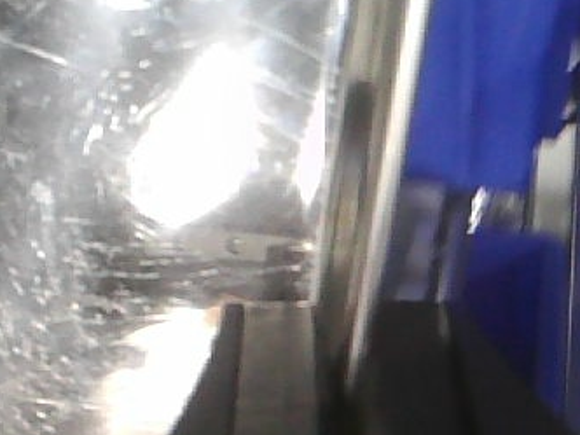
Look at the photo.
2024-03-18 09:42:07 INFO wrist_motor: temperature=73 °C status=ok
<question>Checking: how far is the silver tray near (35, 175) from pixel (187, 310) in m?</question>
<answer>0.038</answer>
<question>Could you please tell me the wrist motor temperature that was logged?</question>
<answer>73 °C</answer>
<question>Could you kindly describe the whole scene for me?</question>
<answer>This is a blurry close-up with a shiny, silver-coloured surface filling the left side and an upright metallic edge beside it. Bright blue areas can be seen on the right. Dark gripper fingers reach in from the bottom.</answer>
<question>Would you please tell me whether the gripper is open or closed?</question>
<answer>The gripper looks slightly open, with a narrow gap between its dark fingers.</answer>
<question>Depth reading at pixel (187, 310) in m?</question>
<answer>0.151</answer>
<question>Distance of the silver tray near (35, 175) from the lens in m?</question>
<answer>0.160</answer>
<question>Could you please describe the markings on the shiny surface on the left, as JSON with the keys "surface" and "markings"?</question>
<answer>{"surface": "shiny silver metal", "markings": "scratches and scuffs"}</answer>
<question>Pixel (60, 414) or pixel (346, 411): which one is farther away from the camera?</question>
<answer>pixel (60, 414)</answer>
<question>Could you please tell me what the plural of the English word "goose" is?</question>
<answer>The plural of "goose" is "geese".</answer>
